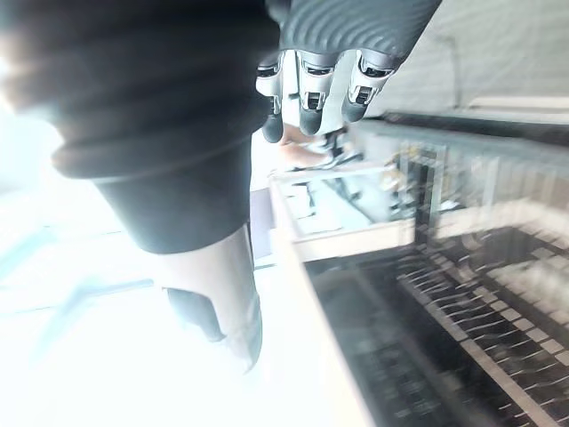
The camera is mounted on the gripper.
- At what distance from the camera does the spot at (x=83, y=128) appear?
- I'd say 4.6 centimetres.
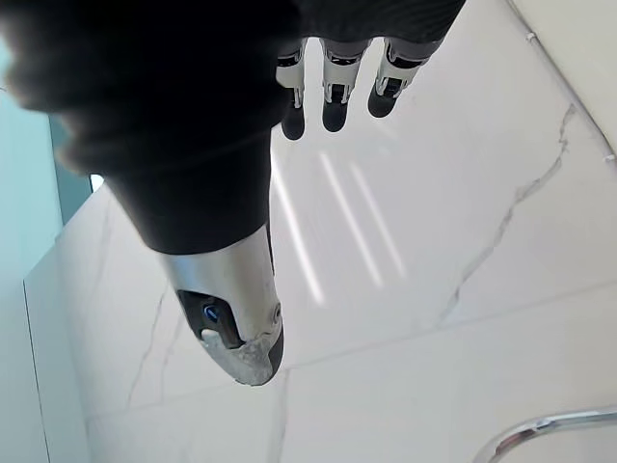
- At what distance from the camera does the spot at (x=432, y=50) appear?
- I'd say 10.5 centimetres.
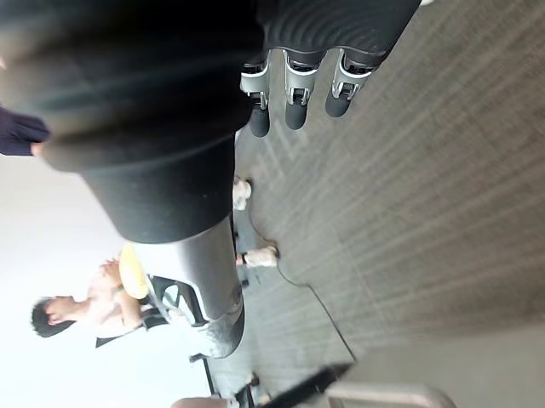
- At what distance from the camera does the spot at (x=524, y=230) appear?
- I'd say 52.4 centimetres.
